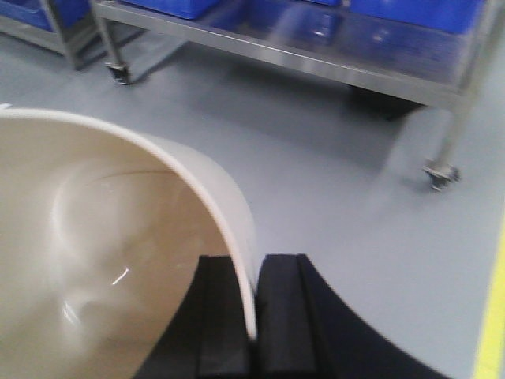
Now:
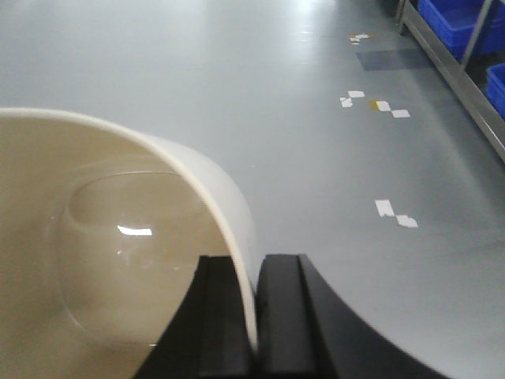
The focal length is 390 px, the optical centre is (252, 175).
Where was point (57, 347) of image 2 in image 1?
[30, 344]
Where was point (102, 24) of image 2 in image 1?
hidden
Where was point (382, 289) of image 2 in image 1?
[383, 289]
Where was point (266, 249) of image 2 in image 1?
[265, 249]
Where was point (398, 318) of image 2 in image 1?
[399, 319]
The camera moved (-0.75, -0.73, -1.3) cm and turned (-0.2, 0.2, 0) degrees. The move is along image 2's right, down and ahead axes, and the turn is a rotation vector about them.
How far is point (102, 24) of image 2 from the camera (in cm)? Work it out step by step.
Match in image 1: hidden, so can't triangulate
Depth by eye ≈ 225.8 cm
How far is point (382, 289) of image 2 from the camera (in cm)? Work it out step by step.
Match in image 1: (383, 289)
Lens distortion: small
Corrected for the turn = (383, 289) rotated by (0.2, -0.2, 0) degrees = (381, 287)
Parallax in y = 287 − 289 = -2 px, too small to triangulate
Depth by eye ≈ 112.9 cm
